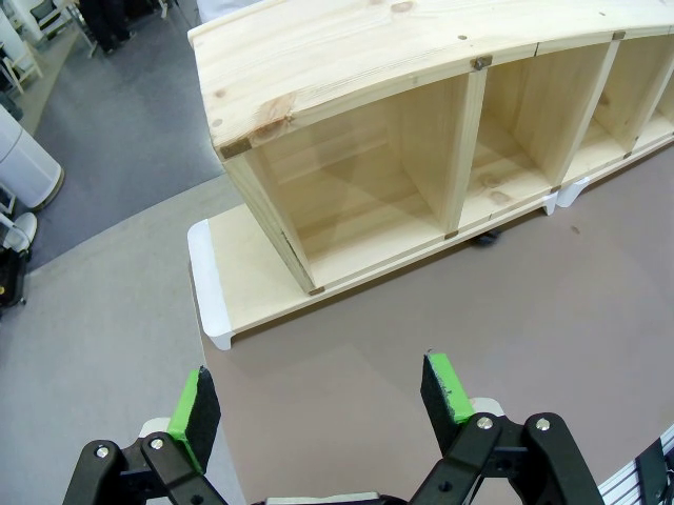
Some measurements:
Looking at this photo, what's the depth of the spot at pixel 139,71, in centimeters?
215.8
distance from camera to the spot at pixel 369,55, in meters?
0.266
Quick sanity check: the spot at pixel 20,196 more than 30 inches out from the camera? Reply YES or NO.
YES.
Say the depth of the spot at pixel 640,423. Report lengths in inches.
14.8
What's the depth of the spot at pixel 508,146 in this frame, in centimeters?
52.9
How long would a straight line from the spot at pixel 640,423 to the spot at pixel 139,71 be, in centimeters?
294.2
